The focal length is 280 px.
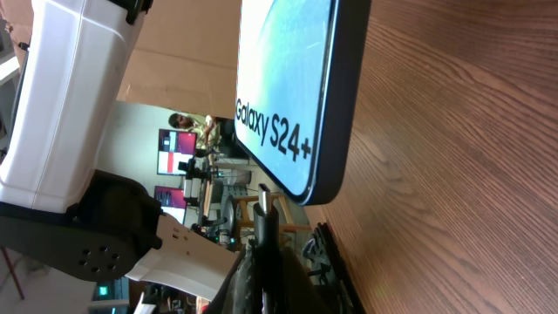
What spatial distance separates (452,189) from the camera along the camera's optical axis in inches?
12.49

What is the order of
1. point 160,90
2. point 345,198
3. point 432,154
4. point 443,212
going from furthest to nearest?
point 160,90 > point 345,198 > point 432,154 > point 443,212

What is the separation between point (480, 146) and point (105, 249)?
0.383 meters

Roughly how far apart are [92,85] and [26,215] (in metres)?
0.122

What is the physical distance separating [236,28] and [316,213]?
0.466m

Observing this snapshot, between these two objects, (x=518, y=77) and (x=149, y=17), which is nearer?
(x=518, y=77)

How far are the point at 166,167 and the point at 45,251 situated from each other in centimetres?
318.5

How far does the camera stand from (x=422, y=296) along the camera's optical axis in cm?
33.9

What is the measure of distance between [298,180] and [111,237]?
0.249m

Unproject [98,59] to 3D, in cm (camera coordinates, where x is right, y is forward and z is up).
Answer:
(-12.4, 19.5, 6.7)

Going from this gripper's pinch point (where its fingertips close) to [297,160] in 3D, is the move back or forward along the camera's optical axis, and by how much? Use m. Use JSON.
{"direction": "back", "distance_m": 0.029}

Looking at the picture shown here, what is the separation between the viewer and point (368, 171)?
46.3 centimetres

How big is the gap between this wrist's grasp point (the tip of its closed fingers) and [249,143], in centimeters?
4.1

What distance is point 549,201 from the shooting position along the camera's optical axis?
0.234m

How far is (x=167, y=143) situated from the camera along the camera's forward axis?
316.4 centimetres

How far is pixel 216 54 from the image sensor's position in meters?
0.691

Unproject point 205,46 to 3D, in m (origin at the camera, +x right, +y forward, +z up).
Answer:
(-0.172, 0.681, 0.263)

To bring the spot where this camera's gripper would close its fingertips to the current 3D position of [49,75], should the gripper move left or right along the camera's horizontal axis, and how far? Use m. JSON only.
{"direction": "left", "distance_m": 0.157}

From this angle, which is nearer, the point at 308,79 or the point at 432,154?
the point at 308,79

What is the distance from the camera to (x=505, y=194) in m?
0.266

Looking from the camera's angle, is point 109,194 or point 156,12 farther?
point 156,12

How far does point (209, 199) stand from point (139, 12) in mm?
2730

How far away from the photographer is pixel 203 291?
33.4 cm

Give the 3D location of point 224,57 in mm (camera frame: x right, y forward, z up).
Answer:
(-128, 695, 243)

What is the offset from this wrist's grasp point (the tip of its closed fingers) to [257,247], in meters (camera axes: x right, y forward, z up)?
(-0.005, -0.011, 0.008)

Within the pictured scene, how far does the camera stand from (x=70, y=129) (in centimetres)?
21.1

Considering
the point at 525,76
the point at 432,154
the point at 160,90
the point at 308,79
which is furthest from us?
the point at 160,90
